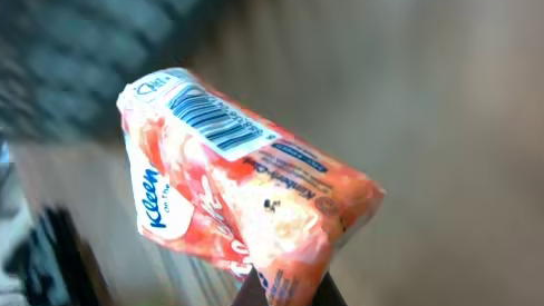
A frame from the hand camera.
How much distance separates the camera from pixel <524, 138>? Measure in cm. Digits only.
18.2
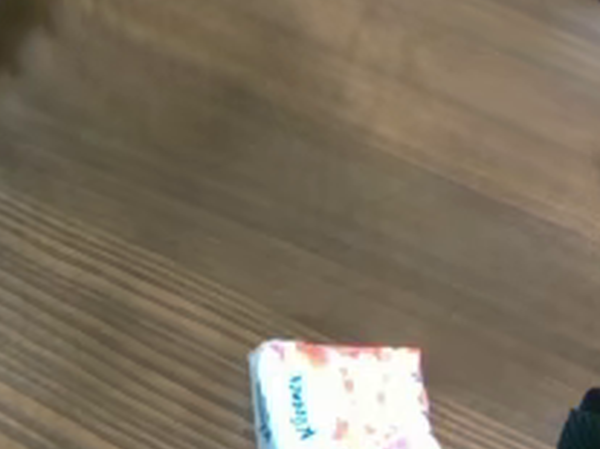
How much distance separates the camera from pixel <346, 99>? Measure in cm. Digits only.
53.9
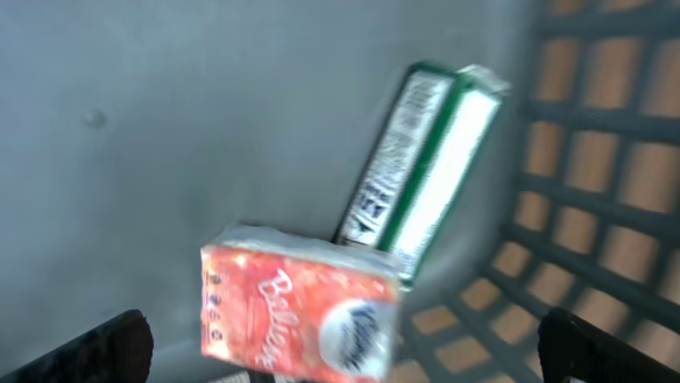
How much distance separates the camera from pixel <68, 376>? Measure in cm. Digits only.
6.9
